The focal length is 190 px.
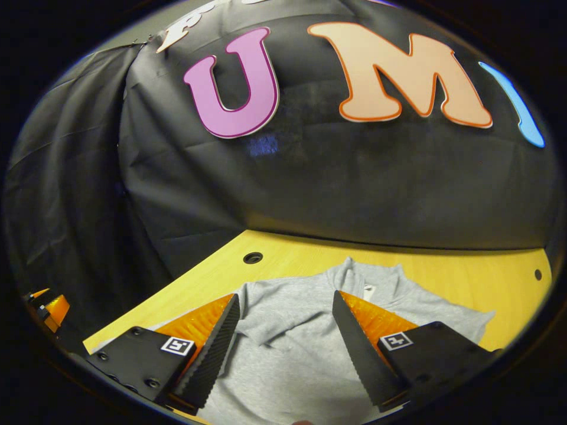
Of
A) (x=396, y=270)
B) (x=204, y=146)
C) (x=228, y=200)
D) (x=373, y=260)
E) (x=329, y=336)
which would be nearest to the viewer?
(x=329, y=336)

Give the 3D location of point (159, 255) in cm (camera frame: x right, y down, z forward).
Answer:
(-53.7, 20.8, 66.7)

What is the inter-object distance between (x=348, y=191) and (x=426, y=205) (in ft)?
0.59

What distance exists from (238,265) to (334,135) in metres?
0.42

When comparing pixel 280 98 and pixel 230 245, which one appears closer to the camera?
pixel 280 98

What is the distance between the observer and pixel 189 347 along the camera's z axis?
0.186 ft

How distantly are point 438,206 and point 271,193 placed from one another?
40.3 centimetres

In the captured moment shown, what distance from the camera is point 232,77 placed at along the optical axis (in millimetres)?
342

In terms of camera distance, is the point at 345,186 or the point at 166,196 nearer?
the point at 345,186

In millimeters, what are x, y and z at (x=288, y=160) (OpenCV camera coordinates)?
(11, -136, 419)

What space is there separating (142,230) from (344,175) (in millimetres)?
793

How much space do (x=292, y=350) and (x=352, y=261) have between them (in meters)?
0.26

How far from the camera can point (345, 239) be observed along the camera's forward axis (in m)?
0.47

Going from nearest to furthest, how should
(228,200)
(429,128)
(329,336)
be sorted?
(329,336), (429,128), (228,200)

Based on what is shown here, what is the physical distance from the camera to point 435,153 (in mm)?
261

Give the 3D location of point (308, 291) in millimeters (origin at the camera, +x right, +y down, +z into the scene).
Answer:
(45, 166, 320)

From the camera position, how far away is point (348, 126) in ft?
1.06

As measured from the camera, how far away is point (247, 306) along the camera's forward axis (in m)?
0.31

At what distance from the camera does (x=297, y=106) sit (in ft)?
1.12

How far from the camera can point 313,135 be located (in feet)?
1.19

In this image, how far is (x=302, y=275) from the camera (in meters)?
0.39

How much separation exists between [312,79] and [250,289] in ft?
1.65

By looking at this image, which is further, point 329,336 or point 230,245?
point 230,245
